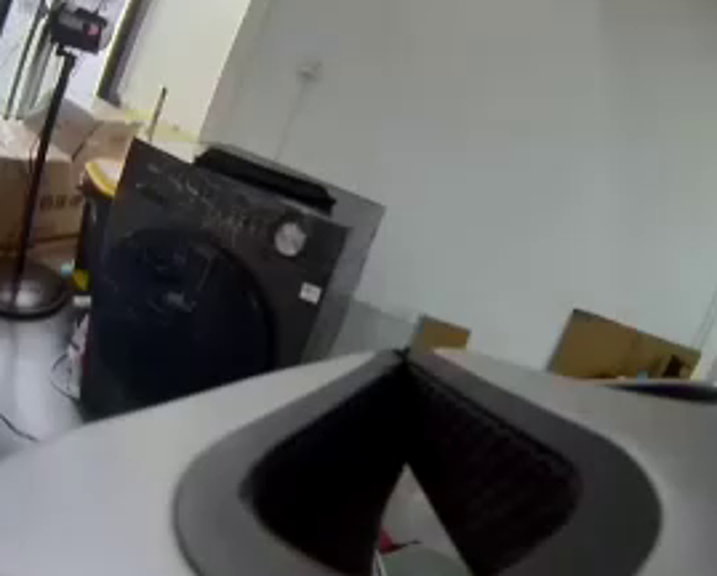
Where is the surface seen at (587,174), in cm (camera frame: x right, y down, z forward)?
(84.1, -37.6, 129.5)

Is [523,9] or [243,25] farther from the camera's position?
[243,25]

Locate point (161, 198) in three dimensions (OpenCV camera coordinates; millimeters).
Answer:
(-454, -184, 863)

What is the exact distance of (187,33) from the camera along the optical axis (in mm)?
1762

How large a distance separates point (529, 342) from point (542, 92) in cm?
95.7

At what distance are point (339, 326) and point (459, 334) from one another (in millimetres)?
488

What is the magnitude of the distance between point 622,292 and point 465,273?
620 mm

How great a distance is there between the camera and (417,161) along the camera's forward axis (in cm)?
141.2

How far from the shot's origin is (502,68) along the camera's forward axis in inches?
49.01

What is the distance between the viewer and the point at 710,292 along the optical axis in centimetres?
132.7

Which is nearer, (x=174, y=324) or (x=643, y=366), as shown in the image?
(x=174, y=324)

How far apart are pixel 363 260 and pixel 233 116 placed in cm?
86.9

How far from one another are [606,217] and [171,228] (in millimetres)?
1418

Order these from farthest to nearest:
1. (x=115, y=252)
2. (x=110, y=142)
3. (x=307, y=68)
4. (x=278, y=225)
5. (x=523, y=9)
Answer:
(x=110, y=142), (x=307, y=68), (x=523, y=9), (x=115, y=252), (x=278, y=225)

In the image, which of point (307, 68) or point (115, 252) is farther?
point (307, 68)

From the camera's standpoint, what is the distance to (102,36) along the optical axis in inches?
41.03

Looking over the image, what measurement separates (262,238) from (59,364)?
94.8cm

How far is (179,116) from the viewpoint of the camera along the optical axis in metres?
1.885

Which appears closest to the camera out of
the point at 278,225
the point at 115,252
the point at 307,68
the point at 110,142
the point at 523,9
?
the point at 278,225

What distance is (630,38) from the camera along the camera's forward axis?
1.106 meters

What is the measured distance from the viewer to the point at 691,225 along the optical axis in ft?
4.164

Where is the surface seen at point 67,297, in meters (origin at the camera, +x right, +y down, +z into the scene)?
(-1.142, 0.098, 1.462)

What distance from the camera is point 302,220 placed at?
2.616 ft
